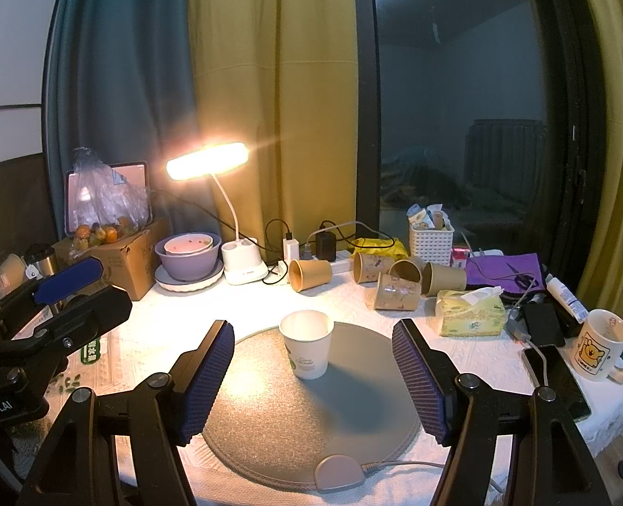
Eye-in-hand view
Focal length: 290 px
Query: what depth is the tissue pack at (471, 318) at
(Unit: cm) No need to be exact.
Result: Its depth is about 41 cm.
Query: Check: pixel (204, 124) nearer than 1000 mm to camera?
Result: Yes
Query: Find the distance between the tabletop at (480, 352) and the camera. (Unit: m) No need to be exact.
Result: Estimated at 0.39 m.
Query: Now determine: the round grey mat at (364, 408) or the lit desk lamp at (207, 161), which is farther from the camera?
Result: The lit desk lamp is further.
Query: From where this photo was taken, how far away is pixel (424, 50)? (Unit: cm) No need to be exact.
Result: 61 cm.
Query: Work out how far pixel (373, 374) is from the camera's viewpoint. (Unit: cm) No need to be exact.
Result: Roughly 38 cm.
